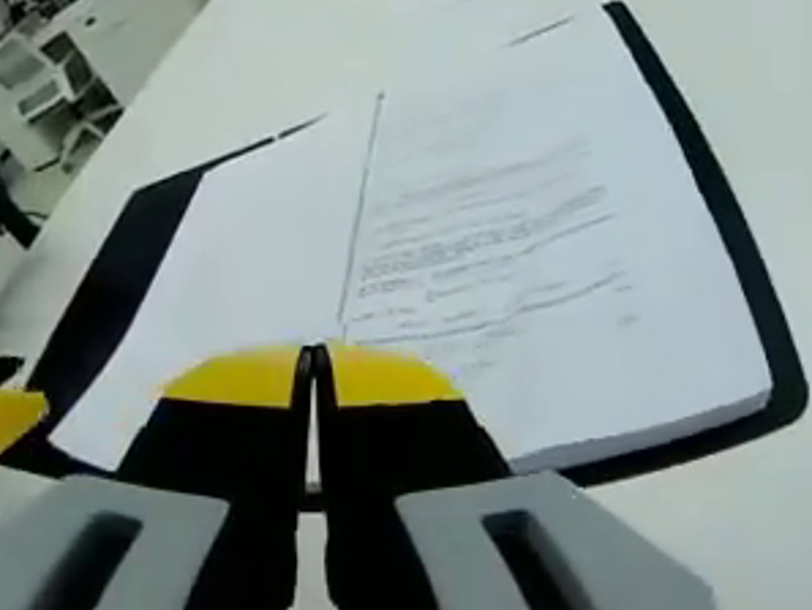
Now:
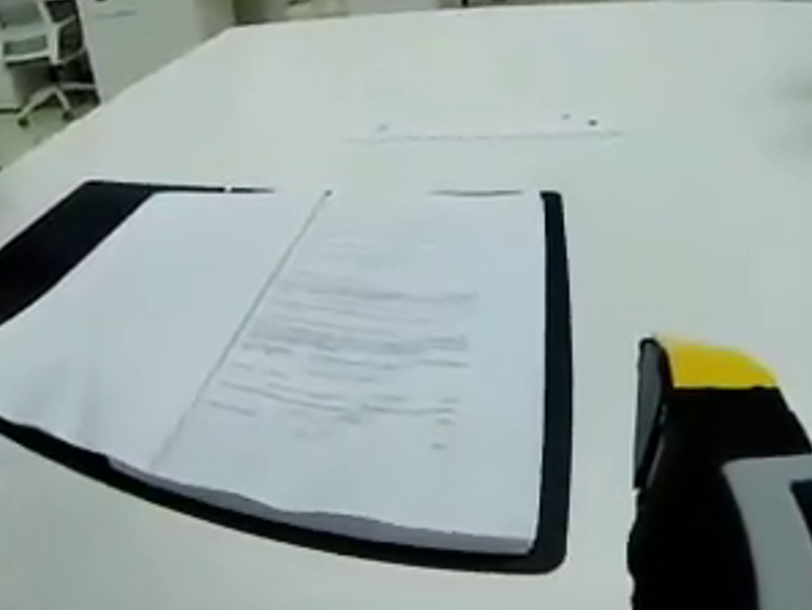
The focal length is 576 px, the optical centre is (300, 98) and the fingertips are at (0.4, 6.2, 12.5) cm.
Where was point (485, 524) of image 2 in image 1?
[715, 391]
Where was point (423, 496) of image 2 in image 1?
[635, 387]
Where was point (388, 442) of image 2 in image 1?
[565, 339]
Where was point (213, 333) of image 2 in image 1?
[324, 293]
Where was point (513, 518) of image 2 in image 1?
[743, 372]
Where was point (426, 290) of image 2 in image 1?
[531, 152]
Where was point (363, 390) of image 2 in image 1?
[508, 292]
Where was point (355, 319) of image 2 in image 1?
[467, 215]
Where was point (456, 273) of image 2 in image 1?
[555, 122]
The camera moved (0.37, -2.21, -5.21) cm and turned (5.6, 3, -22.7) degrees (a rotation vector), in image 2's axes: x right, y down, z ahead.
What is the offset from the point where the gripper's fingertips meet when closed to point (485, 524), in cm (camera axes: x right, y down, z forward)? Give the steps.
Same point in image 1: (715, 391)
Lens distortion: large, but it mostly cancels out here
Corrected for the turn = (715, 391) rotated by (-5.6, -3, 22.7) degrees = (539, 595)
Disparity in y = 595 - 524 = 71 px
Pixels from centre = 595 - 98 = 497 px
Depth = (focal length * move down - pixels from centre * move ahead) / disparity = (576 * (-2.21) - 497 * (-5.21)) / 71 = (-1272.96 - (-2589.37)) / 71 = 1316.41 / 71 = 18.5 cm
Right of the camera ≈ 7.8 cm
Down from the camera ≈ 18.0 cm
Offset = (right, down, depth) - fingertips = (7.8, 18.0, 18.5) - (0.4, 6.2, 12.5) = (7.4, 11.8, 6.0) cm
Would closing now pinch that exact spot? no
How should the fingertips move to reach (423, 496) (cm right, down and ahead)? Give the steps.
Same point in image 1: (635, 387)
Lens distortion: too large to triangulate
Depth by eye ≈ 20.3 cm
Right of the camera ≈ 5.3 cm
Down from the camera ≈ 17.4 cm
Offset = (right, down, depth) - fingertips = (5.3, 17.4, 20.3) - (0.4, 6.2, 12.5) = (4.9, 11.2, 7.8) cm
Would closing now pinch that exact spot? no
